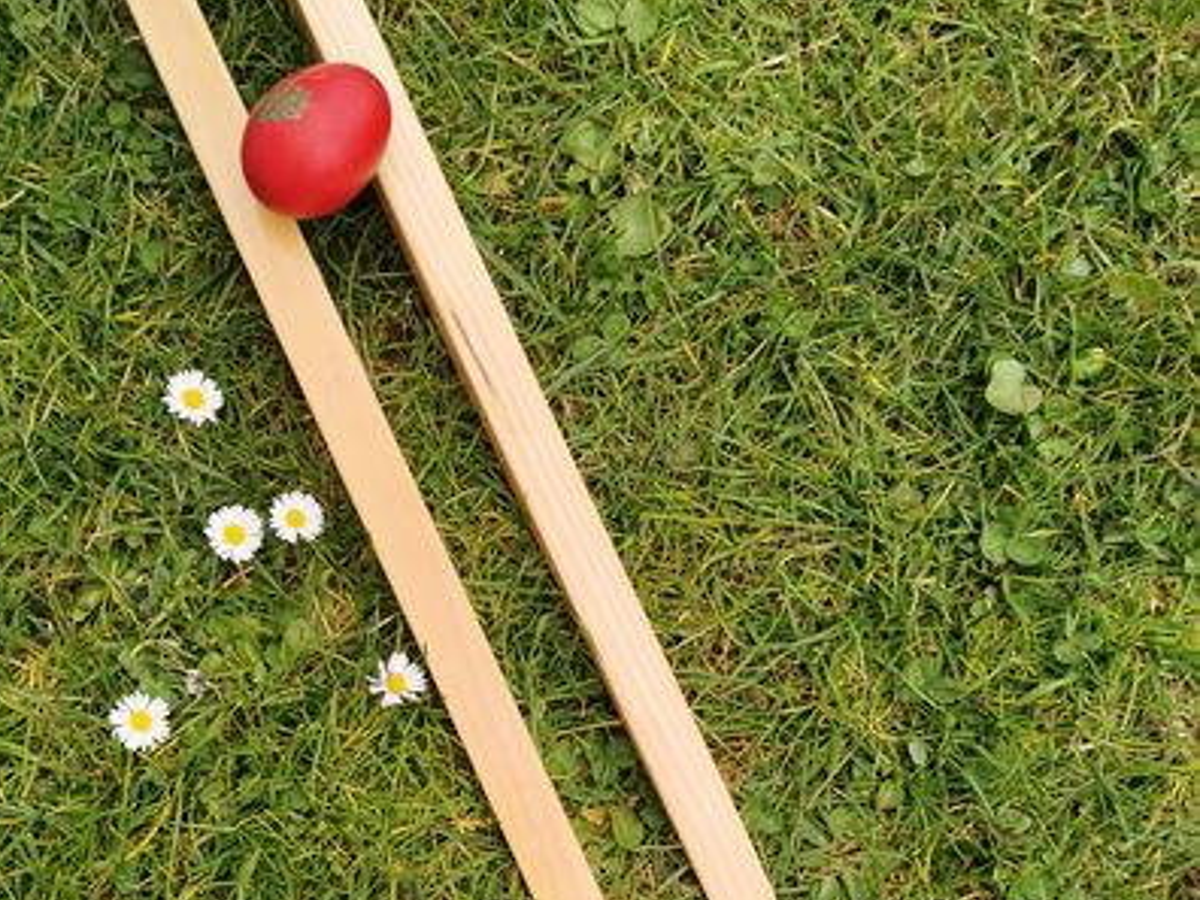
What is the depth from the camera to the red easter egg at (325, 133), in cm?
57.6
